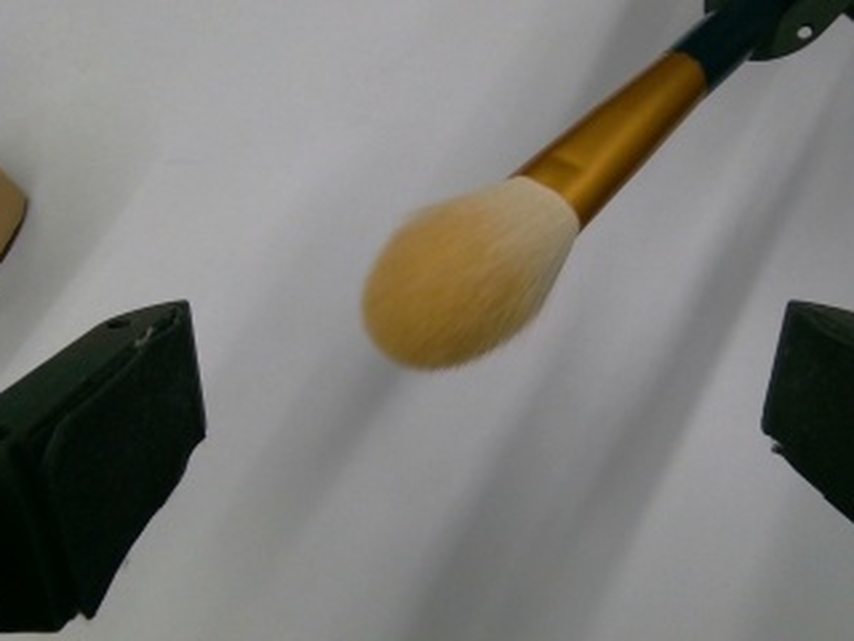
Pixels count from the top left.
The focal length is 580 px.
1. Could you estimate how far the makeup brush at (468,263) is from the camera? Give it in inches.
About 3.7in from the camera.
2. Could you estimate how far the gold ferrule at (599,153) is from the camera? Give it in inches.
About 4.1in from the camera.
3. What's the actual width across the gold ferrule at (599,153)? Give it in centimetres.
Maybe 1.3cm.
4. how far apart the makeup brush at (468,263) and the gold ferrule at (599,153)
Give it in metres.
That's roughly 0.033m.
